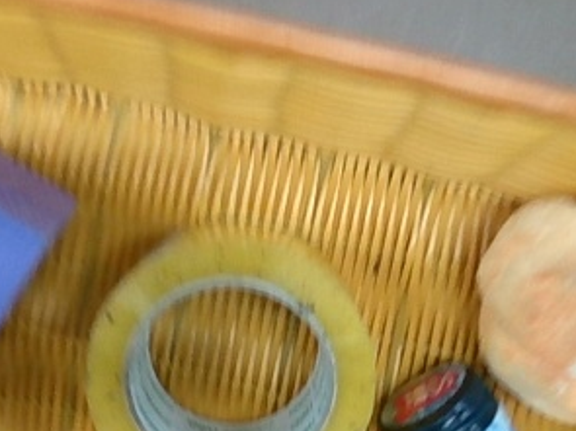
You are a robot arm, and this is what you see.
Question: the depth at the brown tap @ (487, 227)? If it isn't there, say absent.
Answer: absent

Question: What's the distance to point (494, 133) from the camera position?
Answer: 27.8 cm

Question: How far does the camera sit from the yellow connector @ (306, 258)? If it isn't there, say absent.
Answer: absent

